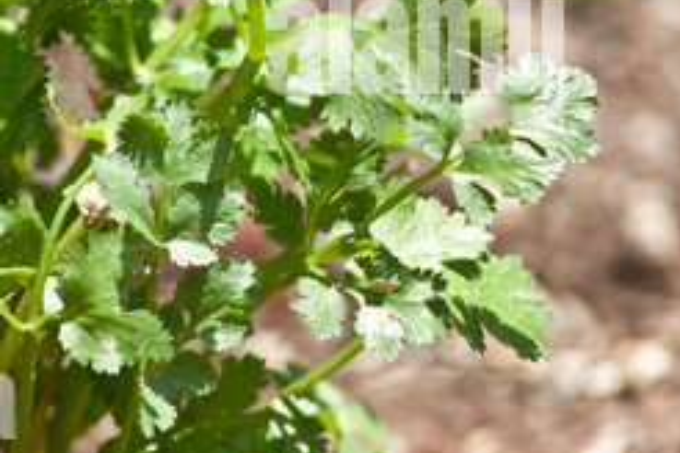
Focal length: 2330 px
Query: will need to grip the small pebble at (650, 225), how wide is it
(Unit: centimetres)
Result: 1.6
